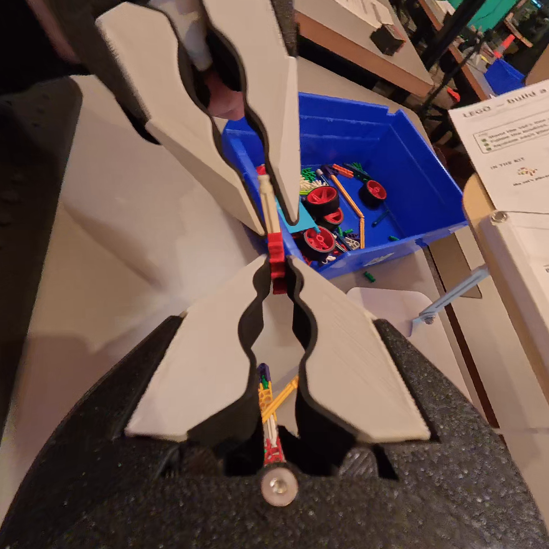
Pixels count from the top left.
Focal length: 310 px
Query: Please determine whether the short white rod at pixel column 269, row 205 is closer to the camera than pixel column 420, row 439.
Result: no
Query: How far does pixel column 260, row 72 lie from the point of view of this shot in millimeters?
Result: 126 mm
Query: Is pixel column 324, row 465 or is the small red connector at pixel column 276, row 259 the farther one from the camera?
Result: pixel column 324, row 465
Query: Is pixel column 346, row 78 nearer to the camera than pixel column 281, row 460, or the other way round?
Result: pixel column 281, row 460
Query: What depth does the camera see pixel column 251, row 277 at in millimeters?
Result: 114 mm
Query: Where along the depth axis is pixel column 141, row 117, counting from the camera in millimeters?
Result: 127 mm
